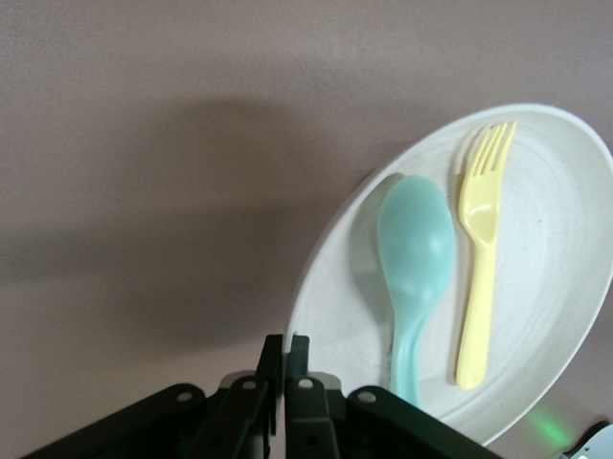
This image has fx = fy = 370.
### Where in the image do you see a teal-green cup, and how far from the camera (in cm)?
This photo doesn't show any teal-green cup.

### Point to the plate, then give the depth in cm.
(x=556, y=230), 20 cm

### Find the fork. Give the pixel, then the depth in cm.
(x=479, y=276), 19 cm

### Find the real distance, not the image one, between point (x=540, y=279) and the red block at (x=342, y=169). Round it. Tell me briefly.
This photo doesn't show any red block.

